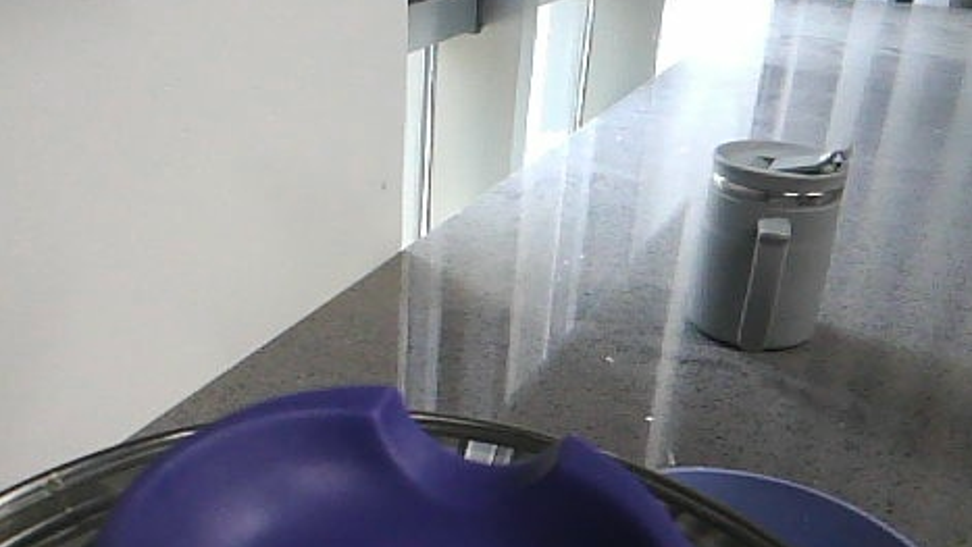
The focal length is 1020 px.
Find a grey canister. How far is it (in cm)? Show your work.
Position in the image: (775, 194)
Opposite edges: (746, 348), (784, 141)
Size in pixels = sqrt((784 - 746)^2 + (348 - 141)^2) = 210 px
Real size: about 14.4 cm
Depth = focal length * real size / size in pixels = 1020 * 14.4 / 210 = 69.9 cm
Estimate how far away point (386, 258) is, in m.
0.793
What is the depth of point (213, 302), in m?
0.604
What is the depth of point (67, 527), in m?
0.165
